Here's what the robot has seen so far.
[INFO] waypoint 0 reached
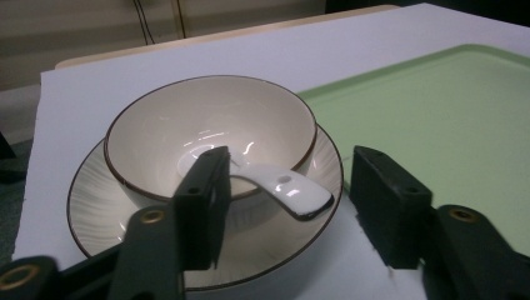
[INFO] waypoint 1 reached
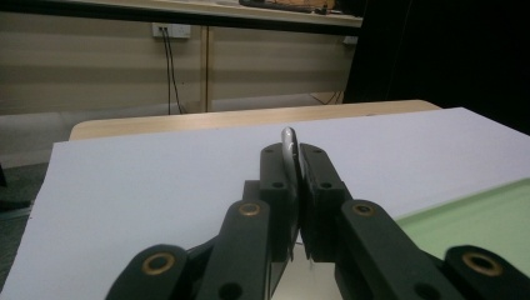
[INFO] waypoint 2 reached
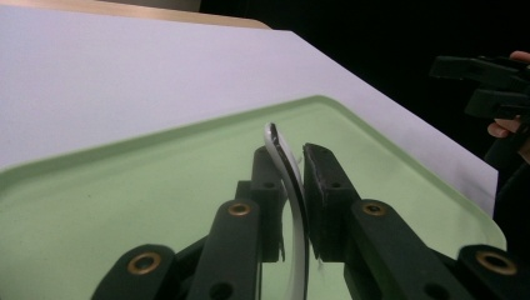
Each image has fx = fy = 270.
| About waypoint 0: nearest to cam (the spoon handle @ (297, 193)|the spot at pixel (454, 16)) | The spoon handle @ (297, 193) |
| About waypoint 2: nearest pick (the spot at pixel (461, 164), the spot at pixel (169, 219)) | The spot at pixel (169, 219) |
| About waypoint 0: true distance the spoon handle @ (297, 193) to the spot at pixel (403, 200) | 4.0 centimetres |
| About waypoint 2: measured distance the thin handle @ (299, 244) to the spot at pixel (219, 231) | 3.3 centimetres |
